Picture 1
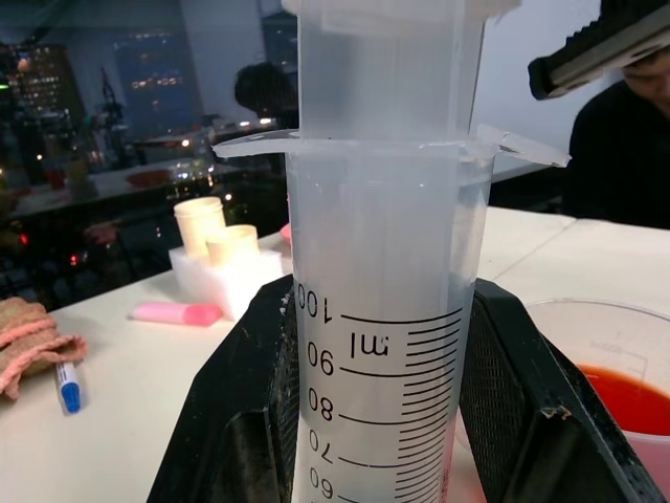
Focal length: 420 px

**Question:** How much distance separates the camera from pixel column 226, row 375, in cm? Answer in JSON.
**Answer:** {"result_cm": 6}

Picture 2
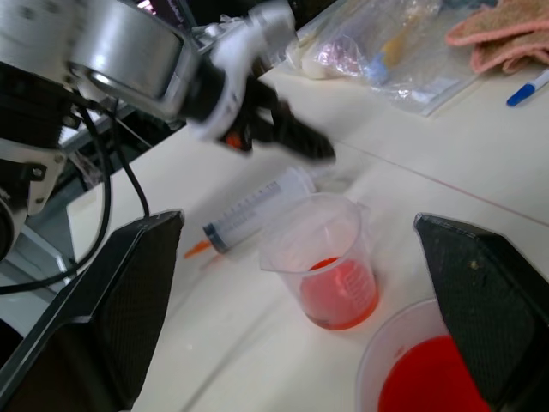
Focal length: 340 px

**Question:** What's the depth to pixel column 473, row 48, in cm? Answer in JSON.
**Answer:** {"result_cm": 46}

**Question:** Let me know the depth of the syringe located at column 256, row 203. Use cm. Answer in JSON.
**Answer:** {"result_cm": 38}

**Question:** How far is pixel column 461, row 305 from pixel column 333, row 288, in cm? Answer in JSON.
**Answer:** {"result_cm": 16}

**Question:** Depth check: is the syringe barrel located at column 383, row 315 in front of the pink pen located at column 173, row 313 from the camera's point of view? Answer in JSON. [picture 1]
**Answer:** {"result": true}

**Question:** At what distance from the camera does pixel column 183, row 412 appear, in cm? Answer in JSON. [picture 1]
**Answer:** {"result_cm": 6}

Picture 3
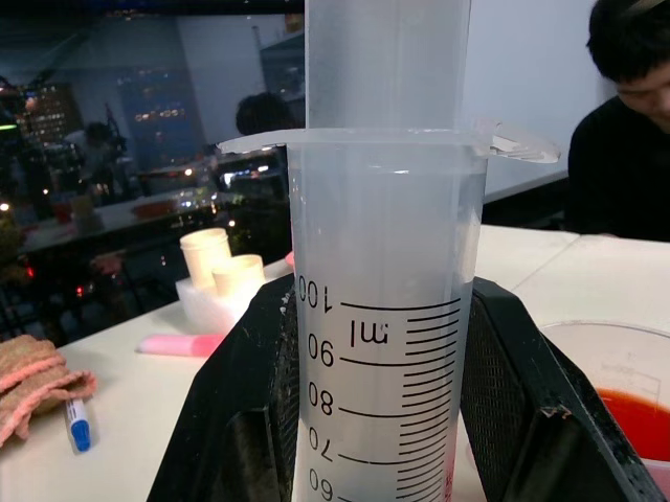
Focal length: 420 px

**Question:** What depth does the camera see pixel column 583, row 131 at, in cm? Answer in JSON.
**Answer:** {"result_cm": 88}

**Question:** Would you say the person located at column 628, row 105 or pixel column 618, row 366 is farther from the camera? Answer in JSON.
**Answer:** {"result": "person located at column 628, row 105"}

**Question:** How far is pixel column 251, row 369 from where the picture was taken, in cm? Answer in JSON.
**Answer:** {"result_cm": 6}

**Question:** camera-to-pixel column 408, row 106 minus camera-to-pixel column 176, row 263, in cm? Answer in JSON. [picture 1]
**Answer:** {"result_cm": -46}

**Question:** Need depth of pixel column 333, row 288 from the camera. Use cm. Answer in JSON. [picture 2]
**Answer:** {"result_cm": 24}

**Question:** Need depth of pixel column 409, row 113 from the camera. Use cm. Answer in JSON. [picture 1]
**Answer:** {"result_cm": 7}

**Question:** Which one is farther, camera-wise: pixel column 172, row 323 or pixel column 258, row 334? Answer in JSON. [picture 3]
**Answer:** {"result": "pixel column 172, row 323"}

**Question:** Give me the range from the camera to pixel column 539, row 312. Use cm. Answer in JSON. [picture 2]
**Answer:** {"result_cm": 6}

